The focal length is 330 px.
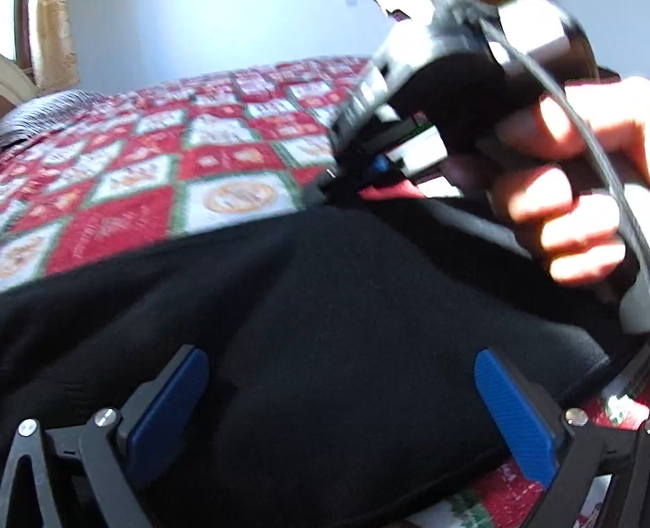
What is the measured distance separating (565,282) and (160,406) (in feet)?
0.462

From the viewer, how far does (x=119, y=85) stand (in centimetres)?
166.9

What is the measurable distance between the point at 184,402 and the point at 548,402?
10.5 centimetres

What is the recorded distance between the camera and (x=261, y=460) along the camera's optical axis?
0.285ft

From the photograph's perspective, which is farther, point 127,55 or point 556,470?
point 127,55

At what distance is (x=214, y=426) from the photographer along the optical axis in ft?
0.309

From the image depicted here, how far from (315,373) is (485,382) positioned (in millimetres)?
60

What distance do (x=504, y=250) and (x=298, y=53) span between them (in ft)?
7.956

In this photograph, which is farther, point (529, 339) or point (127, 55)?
point (127, 55)

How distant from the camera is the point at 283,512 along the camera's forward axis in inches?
2.97

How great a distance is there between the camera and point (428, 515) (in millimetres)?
80

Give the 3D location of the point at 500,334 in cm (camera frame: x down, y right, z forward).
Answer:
(3.1, 7.6, 12.5)

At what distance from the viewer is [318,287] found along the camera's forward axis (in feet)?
0.461

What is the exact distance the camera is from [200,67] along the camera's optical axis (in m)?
1.839

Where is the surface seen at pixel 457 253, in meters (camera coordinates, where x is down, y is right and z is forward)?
(-0.005, 0.068, 0.156)

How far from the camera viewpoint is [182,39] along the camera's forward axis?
1.663 metres

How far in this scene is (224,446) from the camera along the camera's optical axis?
0.292ft

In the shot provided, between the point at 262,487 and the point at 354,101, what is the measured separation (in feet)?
0.459

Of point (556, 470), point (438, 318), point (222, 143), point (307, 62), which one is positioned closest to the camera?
point (556, 470)

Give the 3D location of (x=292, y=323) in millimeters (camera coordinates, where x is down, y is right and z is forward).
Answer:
(24, -13, 129)

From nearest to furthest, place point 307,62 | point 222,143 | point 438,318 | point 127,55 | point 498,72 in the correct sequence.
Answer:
point 498,72
point 438,318
point 222,143
point 307,62
point 127,55

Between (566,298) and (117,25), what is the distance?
255.7 cm

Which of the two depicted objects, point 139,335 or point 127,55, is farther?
point 127,55
